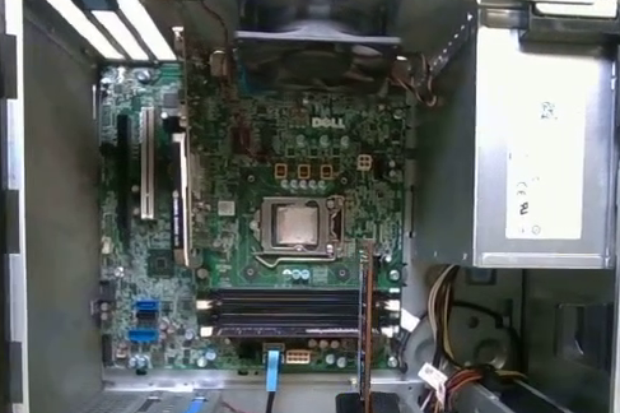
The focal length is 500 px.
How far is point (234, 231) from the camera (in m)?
0.409
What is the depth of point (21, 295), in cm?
25.6
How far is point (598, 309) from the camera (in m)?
0.280
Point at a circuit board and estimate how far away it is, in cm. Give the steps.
Location: (297, 173)
Endpoints: (101, 213), (403, 222)
Size in pixels = sqrt((403 - 101)**2 + (222 - 213)**2) = 302 px
Real size ~ 24.4 cm
Depth = focal length * real size / size in pixels = 500 * 24.4 / 302 = 40.4 cm
